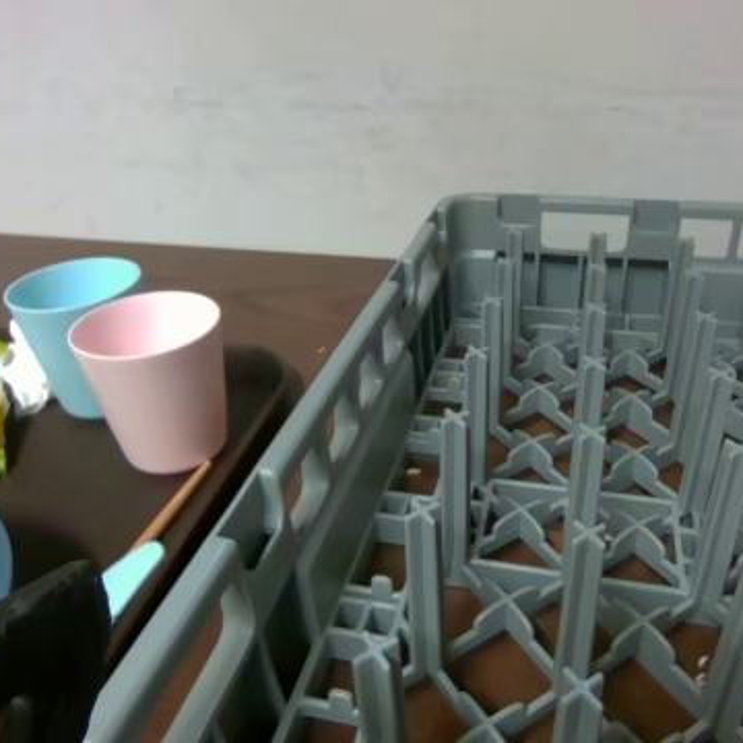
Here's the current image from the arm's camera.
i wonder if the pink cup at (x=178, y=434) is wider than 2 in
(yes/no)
Yes
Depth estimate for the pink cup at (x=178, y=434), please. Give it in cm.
Around 35.8 cm
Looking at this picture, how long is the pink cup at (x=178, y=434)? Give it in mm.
Around 101 mm
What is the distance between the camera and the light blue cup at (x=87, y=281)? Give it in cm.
Around 42.4 cm
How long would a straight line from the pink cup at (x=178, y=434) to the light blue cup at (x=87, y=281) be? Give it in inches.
Around 5.5 in
